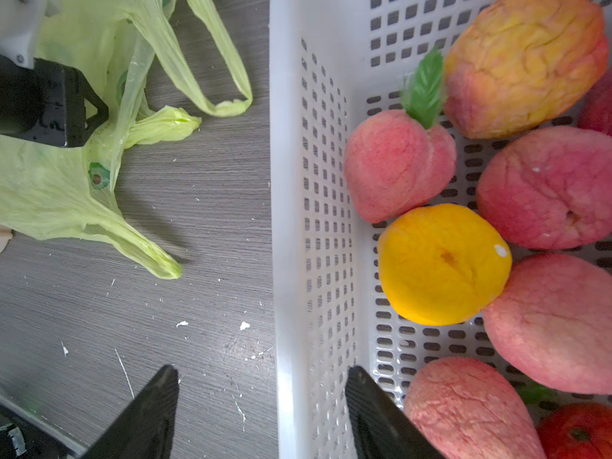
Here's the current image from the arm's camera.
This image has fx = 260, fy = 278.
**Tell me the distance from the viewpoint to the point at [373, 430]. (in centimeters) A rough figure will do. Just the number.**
8

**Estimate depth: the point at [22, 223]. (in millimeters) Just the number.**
321

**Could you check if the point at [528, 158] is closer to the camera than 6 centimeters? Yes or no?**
No

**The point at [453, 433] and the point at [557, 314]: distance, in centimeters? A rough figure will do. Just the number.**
8

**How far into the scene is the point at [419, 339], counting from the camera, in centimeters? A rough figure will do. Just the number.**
21

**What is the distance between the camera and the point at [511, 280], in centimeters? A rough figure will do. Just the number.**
17

